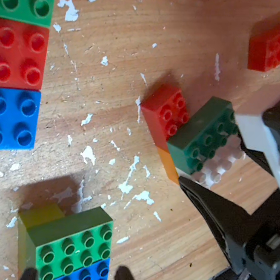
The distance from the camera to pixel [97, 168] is 248 millimeters.
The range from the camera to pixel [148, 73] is 250 millimeters.
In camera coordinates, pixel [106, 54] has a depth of 215 millimeters.
